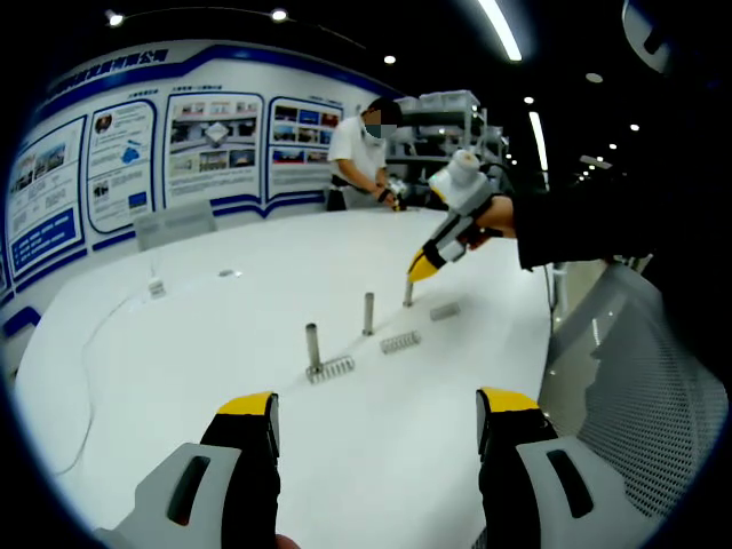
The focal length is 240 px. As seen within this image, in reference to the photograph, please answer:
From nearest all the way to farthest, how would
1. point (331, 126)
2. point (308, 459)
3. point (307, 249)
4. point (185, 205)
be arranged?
point (308, 459) → point (307, 249) → point (185, 205) → point (331, 126)

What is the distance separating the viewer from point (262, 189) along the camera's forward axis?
2.03 m

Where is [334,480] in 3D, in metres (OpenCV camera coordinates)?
(-0.029, 0.151, 0.135)

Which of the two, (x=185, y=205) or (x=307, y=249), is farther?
(x=185, y=205)

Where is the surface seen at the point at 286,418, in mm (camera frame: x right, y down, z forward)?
(-80, 126, 187)

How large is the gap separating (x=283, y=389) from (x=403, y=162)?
8.875 feet

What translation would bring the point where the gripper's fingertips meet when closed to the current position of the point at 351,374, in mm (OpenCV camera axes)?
(-27, 43, 132)

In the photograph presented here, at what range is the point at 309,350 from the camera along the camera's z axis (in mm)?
235

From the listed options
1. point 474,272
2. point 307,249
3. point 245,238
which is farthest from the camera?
point 245,238

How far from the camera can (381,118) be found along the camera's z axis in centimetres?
118.3

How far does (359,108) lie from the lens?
96.99 inches

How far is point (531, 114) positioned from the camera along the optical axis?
9.919 ft

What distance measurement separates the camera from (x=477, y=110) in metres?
1.93

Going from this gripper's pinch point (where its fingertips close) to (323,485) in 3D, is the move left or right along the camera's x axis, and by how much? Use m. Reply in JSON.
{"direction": "left", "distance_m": 0.041}

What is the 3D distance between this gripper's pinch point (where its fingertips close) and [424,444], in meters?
0.10

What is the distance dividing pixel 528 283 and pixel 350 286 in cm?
43.2

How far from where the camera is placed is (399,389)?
0.23 meters

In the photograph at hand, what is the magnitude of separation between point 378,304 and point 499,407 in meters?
0.31

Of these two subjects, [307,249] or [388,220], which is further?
[388,220]

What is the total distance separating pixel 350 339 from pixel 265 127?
7.675 ft

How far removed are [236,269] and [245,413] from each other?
510 millimetres

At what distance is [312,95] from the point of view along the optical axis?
196.8 cm

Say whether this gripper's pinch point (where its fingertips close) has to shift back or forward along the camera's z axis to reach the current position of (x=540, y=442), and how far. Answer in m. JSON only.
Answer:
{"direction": "back", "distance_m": 0.060}

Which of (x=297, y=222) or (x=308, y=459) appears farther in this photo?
(x=297, y=222)

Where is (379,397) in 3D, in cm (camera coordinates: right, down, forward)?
(0.6, 11.5, 22.1)

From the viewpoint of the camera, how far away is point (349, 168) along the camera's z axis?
1313 mm

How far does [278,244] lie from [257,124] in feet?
6.06
